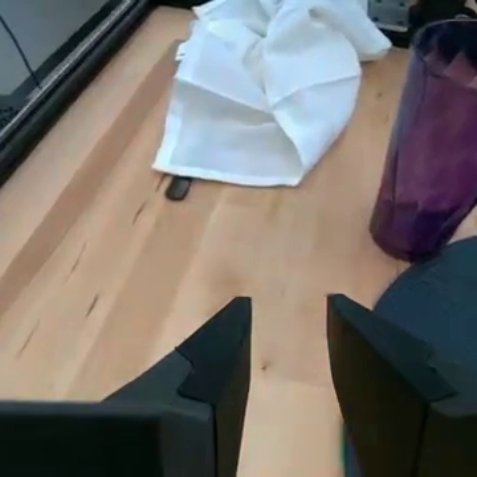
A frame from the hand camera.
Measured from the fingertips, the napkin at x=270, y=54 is 38.3 centimetres away.
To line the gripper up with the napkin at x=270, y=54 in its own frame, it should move 0.7 centimetres to the right and 8.6 centimetres up.
